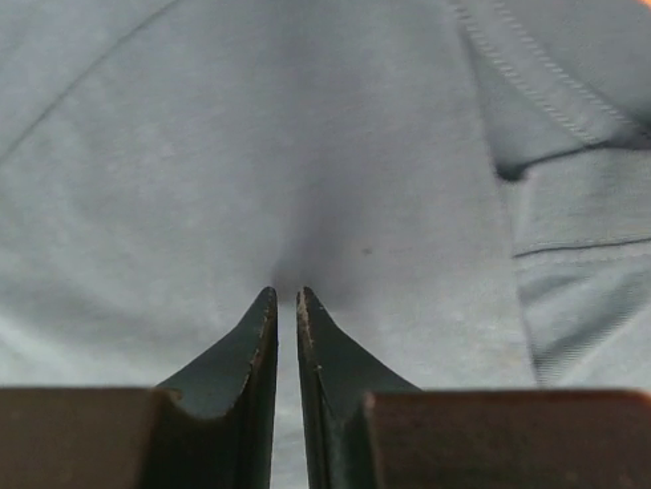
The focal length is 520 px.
Pixel (639, 32) sits 0.128 m from the camera.
The distance of pixel (73, 277) from pixel (253, 83) is about 0.082 m.
Of pixel (459, 387) and pixel (336, 149), the lower depth value goes to pixel (336, 149).
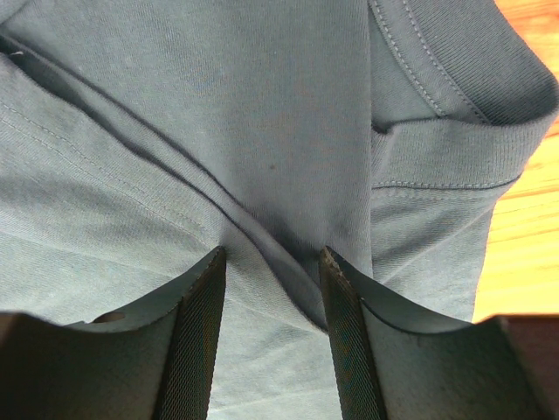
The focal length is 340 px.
Pixel (460, 281) sits 0.160 m from the camera.
The distance of pixel (414, 62) from pixel (111, 181) is about 0.118 m.
Of pixel (308, 86) and pixel (321, 353), the lower depth value goes to pixel (308, 86).
